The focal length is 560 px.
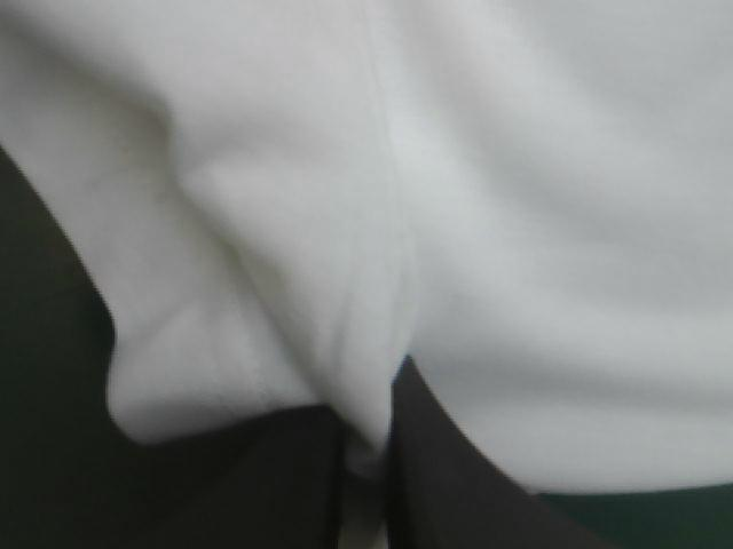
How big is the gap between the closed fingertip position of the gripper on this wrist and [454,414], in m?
0.019

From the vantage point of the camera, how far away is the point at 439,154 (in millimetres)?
111

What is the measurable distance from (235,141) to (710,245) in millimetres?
99

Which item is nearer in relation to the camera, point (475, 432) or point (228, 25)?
point (228, 25)

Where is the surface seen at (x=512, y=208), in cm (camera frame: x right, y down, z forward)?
(3.0, -0.8, 11.4)

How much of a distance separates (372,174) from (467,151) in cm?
2.1

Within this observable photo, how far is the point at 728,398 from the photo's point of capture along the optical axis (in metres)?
0.124

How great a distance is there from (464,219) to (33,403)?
0.092m

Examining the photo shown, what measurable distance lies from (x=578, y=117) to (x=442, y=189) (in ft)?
0.098

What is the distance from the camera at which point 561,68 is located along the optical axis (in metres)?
0.109

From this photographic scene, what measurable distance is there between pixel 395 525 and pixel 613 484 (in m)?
0.063

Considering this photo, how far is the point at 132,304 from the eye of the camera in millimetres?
104

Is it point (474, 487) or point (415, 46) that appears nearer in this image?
point (474, 487)

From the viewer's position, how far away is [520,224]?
11.5cm

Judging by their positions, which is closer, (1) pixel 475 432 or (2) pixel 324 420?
(2) pixel 324 420

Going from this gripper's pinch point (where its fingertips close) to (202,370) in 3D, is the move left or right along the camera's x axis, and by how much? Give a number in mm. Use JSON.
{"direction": "left", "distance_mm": 30}

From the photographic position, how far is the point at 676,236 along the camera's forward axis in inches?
4.67

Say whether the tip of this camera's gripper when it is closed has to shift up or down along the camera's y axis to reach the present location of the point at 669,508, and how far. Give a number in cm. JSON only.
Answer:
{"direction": "down", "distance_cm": 2.9}

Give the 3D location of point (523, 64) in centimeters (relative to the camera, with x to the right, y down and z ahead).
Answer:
(3.0, -3.4, 10.7)

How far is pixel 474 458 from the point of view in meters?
0.079

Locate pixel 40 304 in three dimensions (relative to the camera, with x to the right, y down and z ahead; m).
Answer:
(-0.060, 0.011, 0.106)

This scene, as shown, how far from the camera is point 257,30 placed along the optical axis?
0.093m

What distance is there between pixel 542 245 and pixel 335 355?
4.9 centimetres

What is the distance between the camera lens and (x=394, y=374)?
0.104 meters

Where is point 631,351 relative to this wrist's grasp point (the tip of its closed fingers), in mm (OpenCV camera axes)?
(55, -9, 0)
